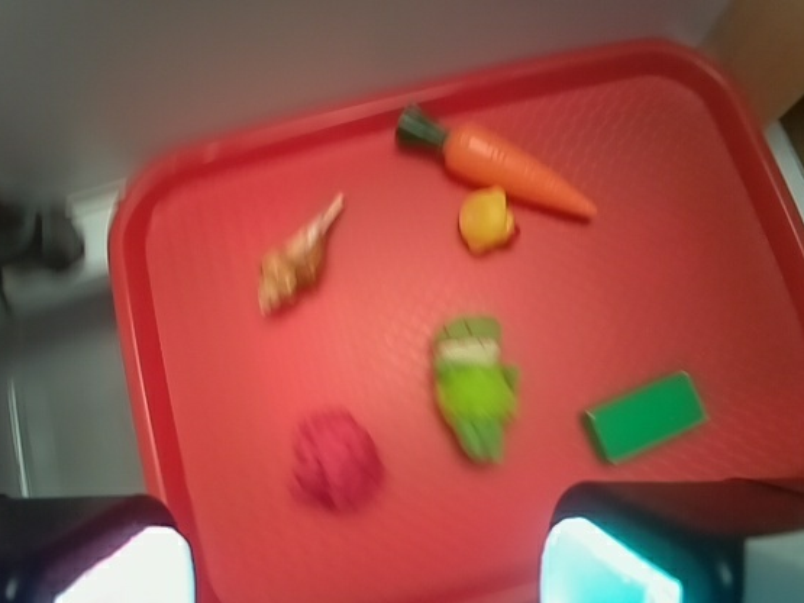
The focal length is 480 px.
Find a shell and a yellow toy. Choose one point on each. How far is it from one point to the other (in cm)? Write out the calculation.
Shell: pixel (299, 261), depth ≈ 28.3 cm
Yellow toy: pixel (487, 221), depth ≈ 27.4 cm
Offset across the image ≈ 11.1 cm
Depth offset = 28.3 − 27.4 = 0.9 cm
Total distance = √(offset across the image² + depth offset²) = √(11.1² + 0.9²) = 11.1 cm
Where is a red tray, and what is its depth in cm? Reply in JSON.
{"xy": [752, 261], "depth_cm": 27.9}
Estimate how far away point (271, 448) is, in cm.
28.1
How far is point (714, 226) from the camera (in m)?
0.283
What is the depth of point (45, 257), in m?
0.295
